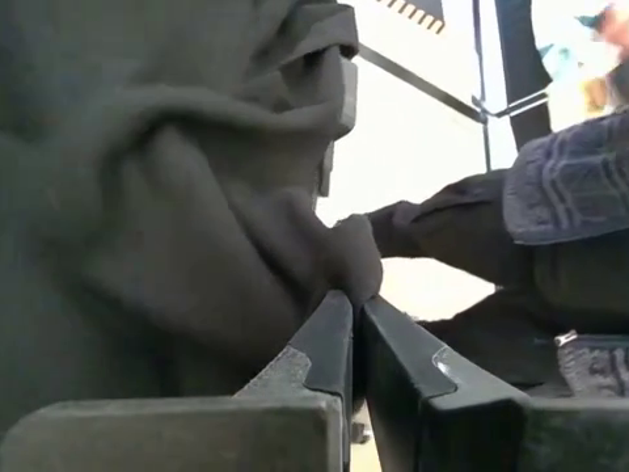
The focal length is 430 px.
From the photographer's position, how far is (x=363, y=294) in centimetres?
10.2

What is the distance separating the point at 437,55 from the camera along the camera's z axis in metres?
1.842

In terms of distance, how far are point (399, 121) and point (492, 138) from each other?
65.8 centimetres

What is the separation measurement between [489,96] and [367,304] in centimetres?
225.3

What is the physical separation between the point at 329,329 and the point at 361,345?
1.5cm

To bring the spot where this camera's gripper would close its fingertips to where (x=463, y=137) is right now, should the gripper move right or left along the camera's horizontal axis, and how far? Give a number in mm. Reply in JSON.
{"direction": "right", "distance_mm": 628}

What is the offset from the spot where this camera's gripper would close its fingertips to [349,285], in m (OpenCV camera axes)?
(-0.001, -0.007, 0.001)

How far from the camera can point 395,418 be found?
7.2 centimetres

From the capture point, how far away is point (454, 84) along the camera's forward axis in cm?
187.7

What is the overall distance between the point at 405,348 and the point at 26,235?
0.151 meters

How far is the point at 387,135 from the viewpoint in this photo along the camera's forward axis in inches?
59.21

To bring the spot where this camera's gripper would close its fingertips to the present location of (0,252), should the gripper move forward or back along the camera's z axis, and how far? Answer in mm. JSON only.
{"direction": "forward", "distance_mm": 48}

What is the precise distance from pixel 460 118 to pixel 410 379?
1953 mm

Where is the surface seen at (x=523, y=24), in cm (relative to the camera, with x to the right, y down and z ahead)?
(99.4, -100.7, 200.7)

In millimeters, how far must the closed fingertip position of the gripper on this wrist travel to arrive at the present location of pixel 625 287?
429

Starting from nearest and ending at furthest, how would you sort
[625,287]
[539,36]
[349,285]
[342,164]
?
[349,285] < [625,287] < [342,164] < [539,36]

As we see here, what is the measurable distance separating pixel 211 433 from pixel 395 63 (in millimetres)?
1768

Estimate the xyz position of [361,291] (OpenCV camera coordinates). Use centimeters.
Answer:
(1.2, 1.4, 10.6)

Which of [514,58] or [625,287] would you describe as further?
[514,58]

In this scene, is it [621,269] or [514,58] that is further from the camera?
[514,58]

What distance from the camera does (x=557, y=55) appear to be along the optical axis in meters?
1.843

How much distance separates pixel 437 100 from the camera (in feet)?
5.768

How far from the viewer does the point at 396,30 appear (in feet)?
5.540

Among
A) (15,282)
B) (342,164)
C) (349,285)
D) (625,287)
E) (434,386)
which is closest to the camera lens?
(434,386)

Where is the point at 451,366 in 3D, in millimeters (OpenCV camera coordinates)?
(22, 21, 66)

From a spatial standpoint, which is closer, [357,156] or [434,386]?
[434,386]

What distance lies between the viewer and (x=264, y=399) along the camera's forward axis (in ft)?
0.120
